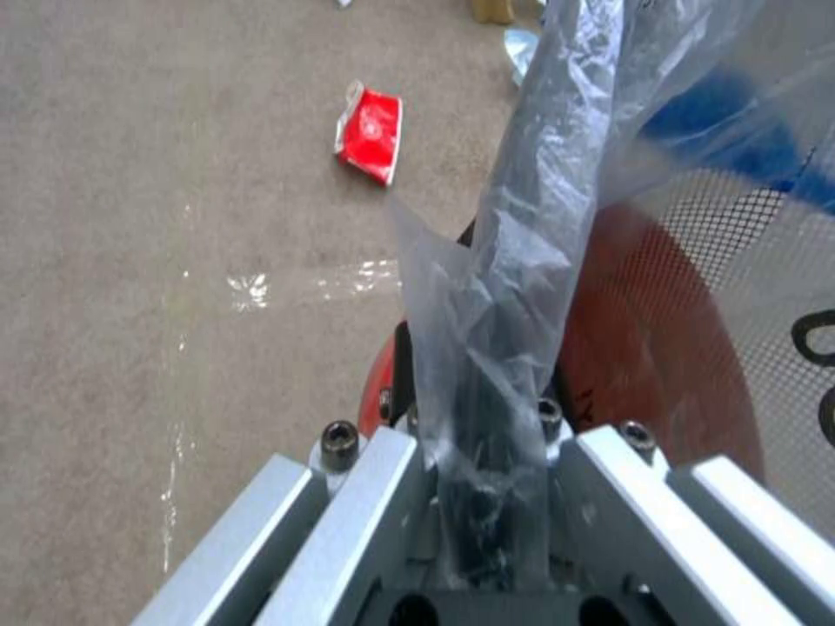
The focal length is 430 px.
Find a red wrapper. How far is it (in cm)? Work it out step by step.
Pixel: (370, 131)
Opposite edges: (337, 123), (400, 143)
Size in pixels = √((400 − 337)² + (143 − 123)²) = 66 px
True size ≈ 10.3 cm
Depth = focal length × true size / size in pixels = 430 × 10.3 / 66 = 67.1 cm
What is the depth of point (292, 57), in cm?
75.7
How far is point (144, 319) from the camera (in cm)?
52.5
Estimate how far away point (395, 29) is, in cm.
83.5
